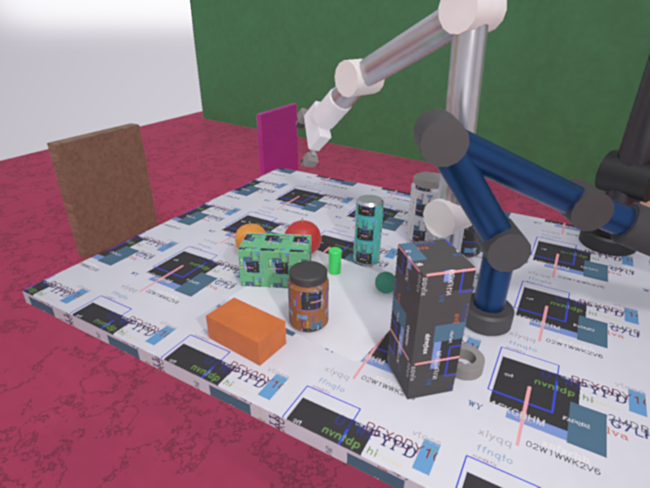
camera-to-ball at column 385, row 282 distance ... 30.7 in
the jar at column 308, row 296 distance from lens ... 26.2 in
the box at column 270, row 258 z distance from camera ... 31.1 in
further back: the can at column 368, row 229 or pixel column 142, row 355 ... The can at column 368, row 229
nearer the camera, pixel column 283, row 388 or pixel column 137, row 368 ... Pixel column 283, row 388
pixel column 407, row 263 z-depth ... 21.1 in
camera range to pixel column 207, row 487 ... 54.5 in
